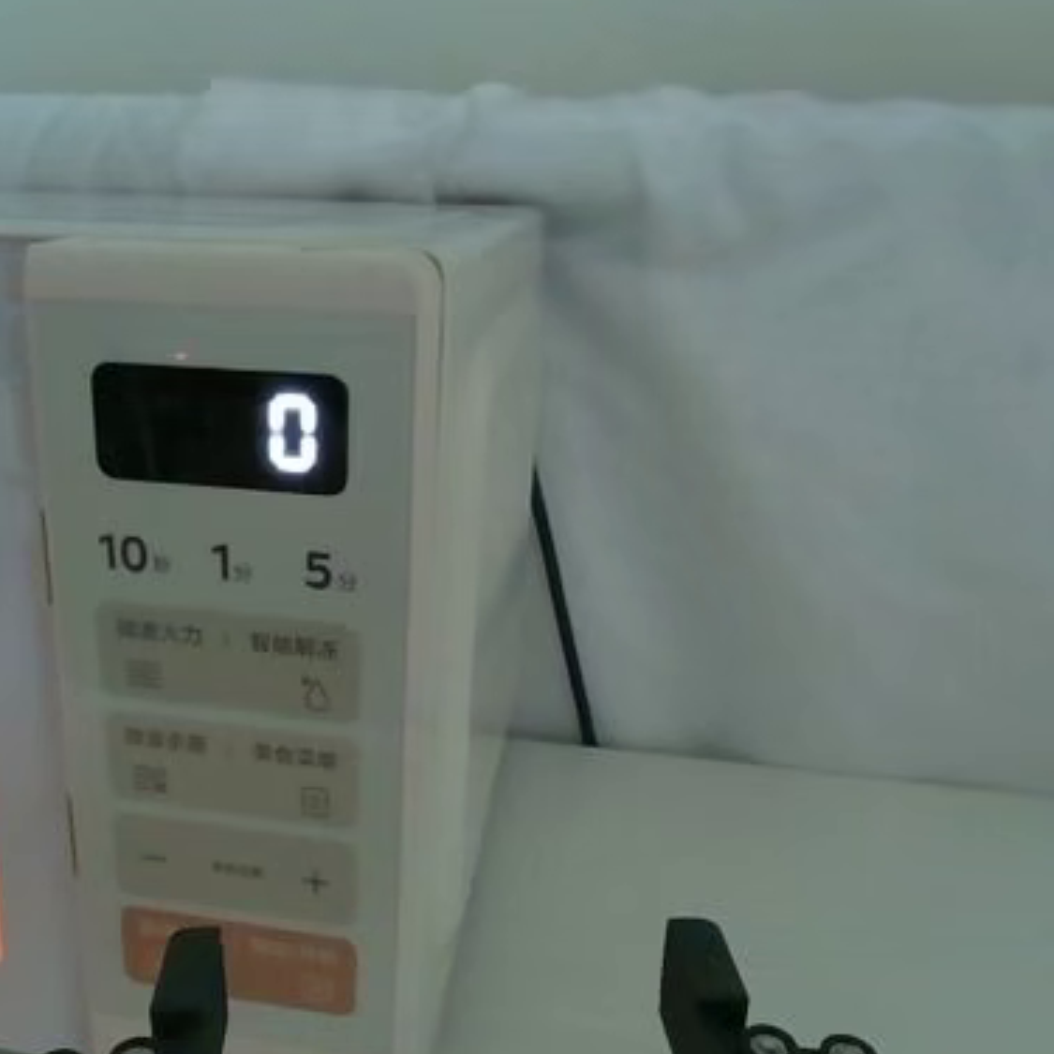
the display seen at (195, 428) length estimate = 5.2 centimeters
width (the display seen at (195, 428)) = 2.3 centimeters
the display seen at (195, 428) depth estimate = 21.8 centimeters
